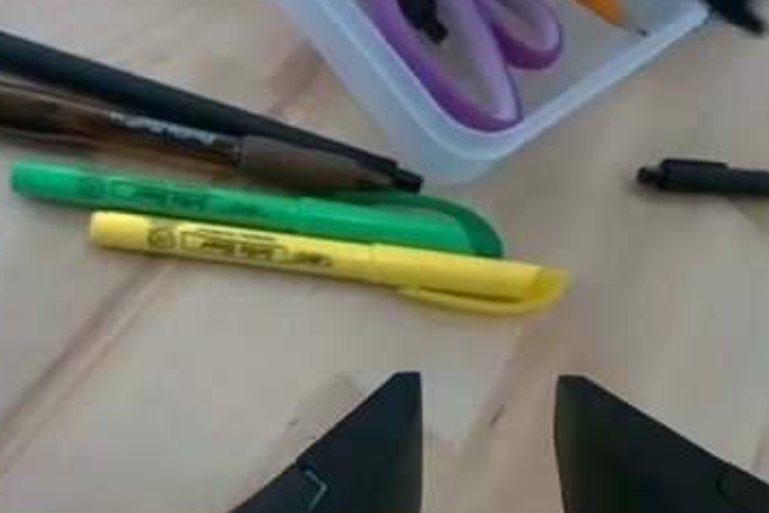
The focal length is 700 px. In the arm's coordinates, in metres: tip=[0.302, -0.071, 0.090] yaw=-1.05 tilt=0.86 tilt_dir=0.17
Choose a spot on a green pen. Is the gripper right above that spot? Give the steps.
Green pen: at (248, 211)
Spot straight below the gripper: (335, 492)
Gap right in the picture ≈ -0.033 m
Gap up in the picture ≈ 0.075 m
Picture right, in the arm's axes = (cos(yaw), sin(yaw)) = (cos(-1.05), sin(-1.05)) = (0.498, -0.867)
Picture up, in the arm's axes = (-sin(yaw), cos(yaw)) = (0.867, 0.498)
Move = gap right · picture right + gap up · picture up = -0.033 · (0.498, -0.867) + 0.075 · (0.867, 0.498) = (0.049, 0.066) m
Target = tip + move = (0.302, -0.071) + (0.049, 0.066) = (0.351, -0.005) m
Distance to move = √(0.049² + 0.066²) = 0.082 m
Lined up (within 0.02 m)? 0.082 ≥ 0.02, so no
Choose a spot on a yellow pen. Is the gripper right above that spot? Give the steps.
Yellow pen: at (313, 258)
Spot straight below the gripper: (335, 492)
Gap right in the picture ≈ -0.013 m
Gap up in the picture ≈ 0.063 m
Picture right, in the arm's axes = (cos(yaw), sin(yaw)) = (cos(-1.05), sin(-1.05)) = (0.498, -0.867)
Picture up, in the arm's axes = (-sin(yaw), cos(yaw)) = (0.867, 0.498)
Move = gap right · picture right + gap up · picture up = -0.013 · (0.498, -0.867) + 0.063 · (0.867, 0.498) = (0.048, 0.043) m
Target = tip + move = (0.302, -0.071) + (0.048, 0.043) = (0.350, -0.028) m
Distance to move = √(0.048² + 0.043²) = 0.064 m
Lined up (within 0.02 m)? 0.064 ≥ 0.02, so no
